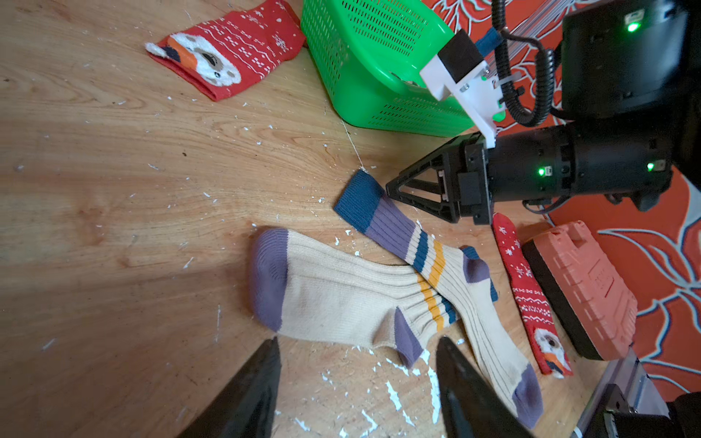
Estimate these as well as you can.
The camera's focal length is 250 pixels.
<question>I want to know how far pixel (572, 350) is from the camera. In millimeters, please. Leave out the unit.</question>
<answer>388</answer>
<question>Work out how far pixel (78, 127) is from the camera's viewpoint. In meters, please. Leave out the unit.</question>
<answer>0.167</answer>
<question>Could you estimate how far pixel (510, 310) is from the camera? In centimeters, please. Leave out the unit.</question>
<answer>34.7</answer>
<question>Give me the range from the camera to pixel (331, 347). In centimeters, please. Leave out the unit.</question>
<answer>19.3</answer>
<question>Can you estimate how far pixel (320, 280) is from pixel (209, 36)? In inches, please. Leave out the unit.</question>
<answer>10.5</answer>
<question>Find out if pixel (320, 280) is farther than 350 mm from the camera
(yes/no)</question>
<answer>no</answer>
